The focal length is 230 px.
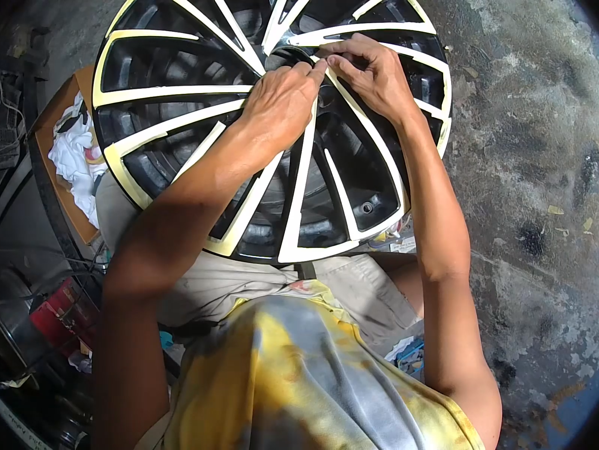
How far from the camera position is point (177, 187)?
19.6 centimetres

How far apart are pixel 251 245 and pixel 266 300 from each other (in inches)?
4.90

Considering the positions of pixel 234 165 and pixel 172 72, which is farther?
pixel 172 72

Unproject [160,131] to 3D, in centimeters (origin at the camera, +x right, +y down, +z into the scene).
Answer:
(-16.1, -10.7, 21.6)

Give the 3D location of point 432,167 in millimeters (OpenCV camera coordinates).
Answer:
(165, -69, 244)

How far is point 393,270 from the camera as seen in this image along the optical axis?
0.44m

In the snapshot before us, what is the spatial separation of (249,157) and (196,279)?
208 mm

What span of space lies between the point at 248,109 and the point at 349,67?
0.485 ft

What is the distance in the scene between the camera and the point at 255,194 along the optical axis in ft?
0.89

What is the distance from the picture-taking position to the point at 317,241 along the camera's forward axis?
31.6 centimetres

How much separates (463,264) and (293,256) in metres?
0.24

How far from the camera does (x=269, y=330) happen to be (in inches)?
11.54

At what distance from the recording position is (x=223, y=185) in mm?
206

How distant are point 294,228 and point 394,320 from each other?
0.987 feet

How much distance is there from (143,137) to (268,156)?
15.6 centimetres

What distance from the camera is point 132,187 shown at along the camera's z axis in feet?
0.71

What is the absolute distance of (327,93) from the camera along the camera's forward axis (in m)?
0.32

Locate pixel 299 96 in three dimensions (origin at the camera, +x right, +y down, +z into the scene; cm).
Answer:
(0.1, -13.4, 21.6)

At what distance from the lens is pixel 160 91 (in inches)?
7.80
